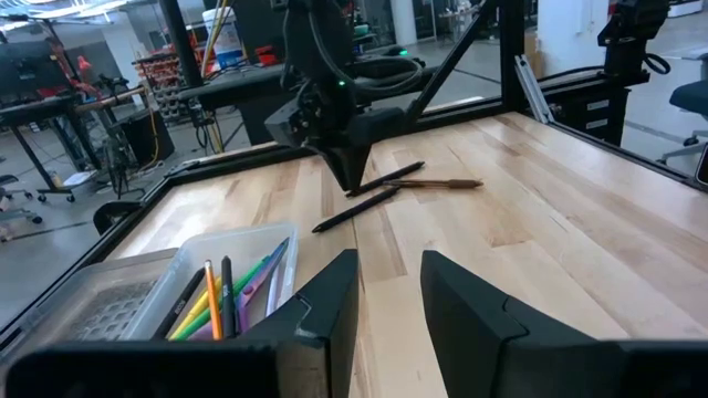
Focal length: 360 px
Operator: Is the box at 239,239 still farther away than 50 centimetres along the line the tool tip is pointing?
[A] Yes
[B] No
Robot: B
Operator: Right or left: which way to slide the gripper toward the box at 239,239?
[A] right
[B] left
Robot: B
